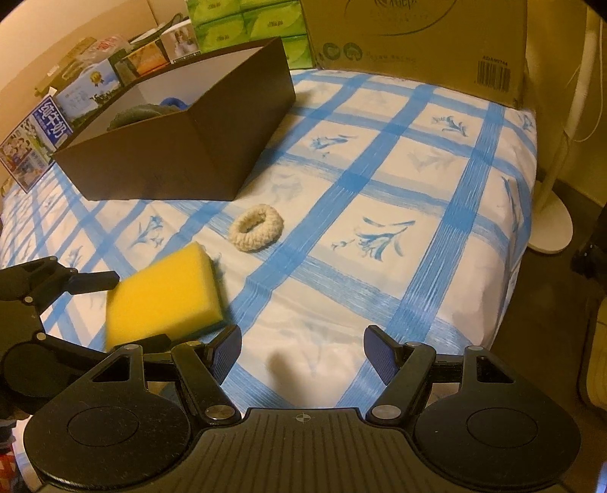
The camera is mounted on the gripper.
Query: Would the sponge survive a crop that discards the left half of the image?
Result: No.
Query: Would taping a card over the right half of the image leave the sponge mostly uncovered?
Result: Yes.
